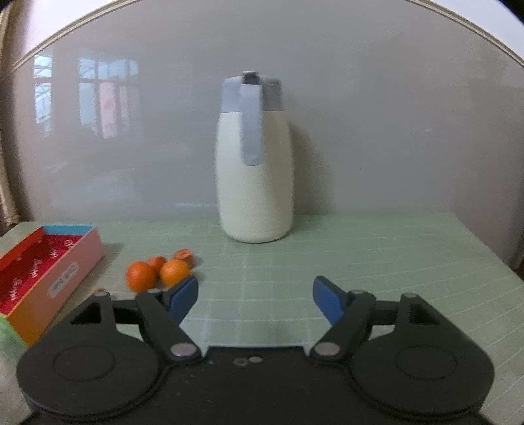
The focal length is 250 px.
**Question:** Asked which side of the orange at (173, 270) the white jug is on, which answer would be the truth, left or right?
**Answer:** right

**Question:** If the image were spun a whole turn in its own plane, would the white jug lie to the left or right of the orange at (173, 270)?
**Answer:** right

